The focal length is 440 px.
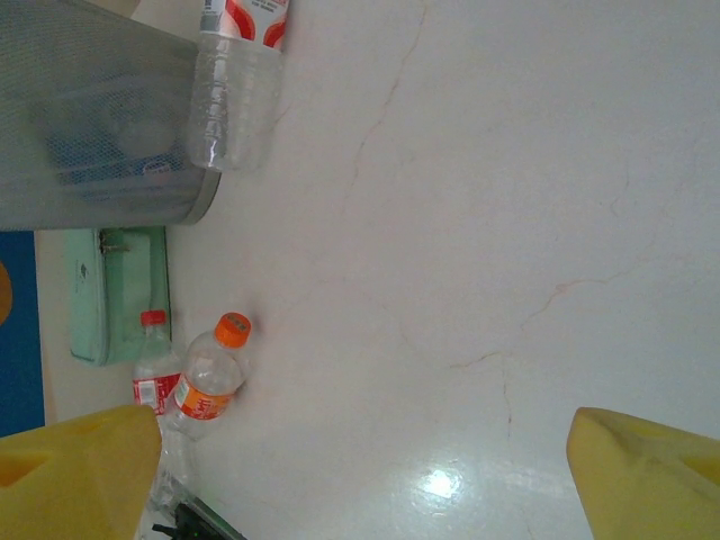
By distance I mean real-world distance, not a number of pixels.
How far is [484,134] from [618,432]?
0.634 ft

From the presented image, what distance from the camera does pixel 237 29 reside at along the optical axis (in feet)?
1.120

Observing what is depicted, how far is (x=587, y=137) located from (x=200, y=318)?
0.458m

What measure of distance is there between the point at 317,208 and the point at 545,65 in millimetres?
192

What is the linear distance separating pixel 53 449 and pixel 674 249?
21.1cm

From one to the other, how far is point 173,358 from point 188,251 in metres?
0.140

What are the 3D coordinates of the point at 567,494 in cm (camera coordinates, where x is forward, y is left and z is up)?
(21.4, -10.2, -10.9)

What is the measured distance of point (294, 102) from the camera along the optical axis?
370mm

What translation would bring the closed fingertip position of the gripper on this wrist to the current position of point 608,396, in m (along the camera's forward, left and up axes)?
(0.105, -0.112, -0.024)

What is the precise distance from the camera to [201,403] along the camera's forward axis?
42.4cm

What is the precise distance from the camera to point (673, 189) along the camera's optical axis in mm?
177

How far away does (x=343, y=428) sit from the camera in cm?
33.8

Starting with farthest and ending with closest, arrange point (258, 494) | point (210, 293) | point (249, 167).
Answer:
point (210, 293) > point (258, 494) > point (249, 167)

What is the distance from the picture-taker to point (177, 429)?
45.3 cm

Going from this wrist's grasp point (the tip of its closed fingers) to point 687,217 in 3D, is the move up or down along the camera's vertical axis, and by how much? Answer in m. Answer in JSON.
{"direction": "up", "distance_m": 0.054}

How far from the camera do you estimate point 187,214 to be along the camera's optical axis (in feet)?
1.667

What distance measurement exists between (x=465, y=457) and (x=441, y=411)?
0.094 ft

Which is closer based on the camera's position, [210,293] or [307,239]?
[307,239]

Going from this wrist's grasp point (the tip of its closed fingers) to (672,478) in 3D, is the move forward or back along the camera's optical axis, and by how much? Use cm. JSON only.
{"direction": "back", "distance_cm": 2.9}

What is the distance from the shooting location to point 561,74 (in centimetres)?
20.8

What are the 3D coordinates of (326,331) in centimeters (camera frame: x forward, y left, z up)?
(34.9, 2.4, -4.8)

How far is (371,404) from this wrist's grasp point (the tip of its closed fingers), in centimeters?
22.9

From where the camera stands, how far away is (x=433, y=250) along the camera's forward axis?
0.268 m

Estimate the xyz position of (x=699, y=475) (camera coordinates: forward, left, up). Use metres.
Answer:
(0.065, -0.051, -0.031)

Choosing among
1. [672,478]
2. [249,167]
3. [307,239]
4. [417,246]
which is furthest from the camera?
[249,167]
